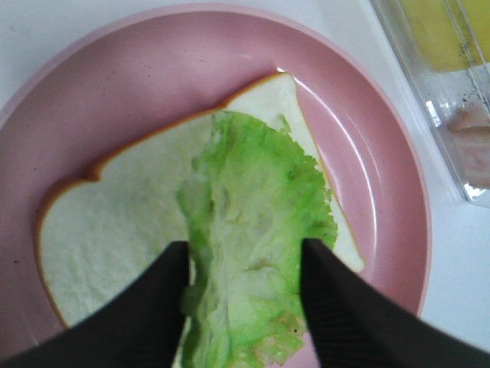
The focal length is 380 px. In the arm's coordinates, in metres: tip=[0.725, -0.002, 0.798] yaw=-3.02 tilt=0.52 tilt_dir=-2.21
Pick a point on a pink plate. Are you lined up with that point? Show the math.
Pink plate: at (154, 77)
Going straight down, the gripper lands at: (207, 243)
Gap right in the image ≈ -0.018 m
Gap up in the image ≈ 0.072 m
Image right, in the arm's axes = (cos(yaw), sin(yaw)) = (cos(-3.02), sin(-3.02)) = (-0.993, -0.121)
Image up, in the arm's axes = (-sin(yaw), cos(yaw)) = (0.121, -0.993)
Move = gap right × image right + gap up × image up = -0.018 × (-0.993, -0.121) + 0.072 × (0.121, -0.993) = (0.027, -0.069) m
New position = tip + move = (0.725, -0.002) + (0.027, -0.069) = (0.752, -0.071) m
Distance to move = √(0.027² + (-0.069)²) = 0.074 m
Lined up (within 0.02 m)? 0.074 ≥ 0.02, so no
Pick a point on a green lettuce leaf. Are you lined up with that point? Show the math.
Green lettuce leaf: at (253, 231)
Going straight down, the gripper lands at: (207, 243)
Gap right in the image ≈ 0.022 m
Gap up in the image ≈ 0.003 m
Image right, in the arm's axes = (cos(yaw), sin(yaw)) = (cos(-3.02), sin(-3.02)) = (-0.993, -0.121)
Image up, in the arm's axes = (-sin(yaw), cos(yaw)) = (0.121, -0.993)
Move = gap right × image right + gap up × image up = 0.022 × (-0.993, -0.121) + 0.003 × (0.121, -0.993) = (-0.021, -0.006) m
New position = tip + move = (0.725, -0.002) + (-0.021, -0.006) = (0.704, -0.008) m
Distance to move = √((-0.021)² + (-0.006)²) = 0.022 m
Lined up (within 0.02 m)? 0.022 ≥ 0.02, so no
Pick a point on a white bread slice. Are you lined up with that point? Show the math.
White bread slice: at (115, 222)
Going straight down, the gripper lands at: (207, 243)
Gap right in the image ≈ -0.035 m
Gap up in the image ≈ 0.009 m
Image right, in the arm's axes = (cos(yaw), sin(yaw)) = (cos(-3.02), sin(-3.02)) = (-0.993, -0.121)
Image up, in the arm's axes = (-sin(yaw), cos(yaw)) = (0.121, -0.993)
Move = gap right × image right + gap up × image up = -0.035 × (-0.993, -0.121) + 0.009 × (0.121, -0.993) = (0.036, -0.005) m
New position = tip + move = (0.725, -0.002) + (0.036, -0.005) = (0.761, -0.007) m
Distance to move = √(0.036² + (-0.005)²) = 0.036 m
Lined up (within 0.02 m)? 0.036 ≥ 0.02, so no
